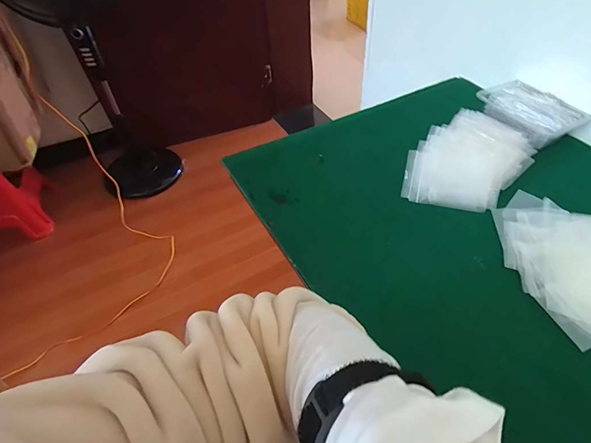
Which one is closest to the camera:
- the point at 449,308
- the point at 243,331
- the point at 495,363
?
the point at 243,331

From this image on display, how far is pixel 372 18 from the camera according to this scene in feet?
3.245

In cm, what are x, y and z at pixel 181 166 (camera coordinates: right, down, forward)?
(-53.5, -26.4, 174.2)

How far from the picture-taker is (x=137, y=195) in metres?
1.666

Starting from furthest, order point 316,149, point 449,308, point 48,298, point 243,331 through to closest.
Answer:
point 48,298, point 316,149, point 449,308, point 243,331

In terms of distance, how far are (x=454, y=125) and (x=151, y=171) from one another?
144.4cm

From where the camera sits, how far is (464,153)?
55.7cm

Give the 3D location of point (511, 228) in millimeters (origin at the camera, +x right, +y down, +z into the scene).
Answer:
(323, 10, 504)

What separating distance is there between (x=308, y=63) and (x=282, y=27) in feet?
0.755

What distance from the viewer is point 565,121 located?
0.603 metres

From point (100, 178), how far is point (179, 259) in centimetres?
49.0

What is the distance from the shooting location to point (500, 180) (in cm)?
54.1

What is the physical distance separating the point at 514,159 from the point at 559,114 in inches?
6.40

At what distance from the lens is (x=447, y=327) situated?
1.543 ft

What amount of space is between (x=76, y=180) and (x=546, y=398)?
67.56 inches

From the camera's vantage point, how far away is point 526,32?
29.76 inches

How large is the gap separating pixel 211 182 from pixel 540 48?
1307 millimetres

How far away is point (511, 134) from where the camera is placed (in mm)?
593

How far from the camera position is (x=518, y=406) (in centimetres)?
39.5

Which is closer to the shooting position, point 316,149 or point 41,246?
point 316,149

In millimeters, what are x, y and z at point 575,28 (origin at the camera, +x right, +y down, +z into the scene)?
(597, -413, 704)

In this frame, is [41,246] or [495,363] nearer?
[495,363]
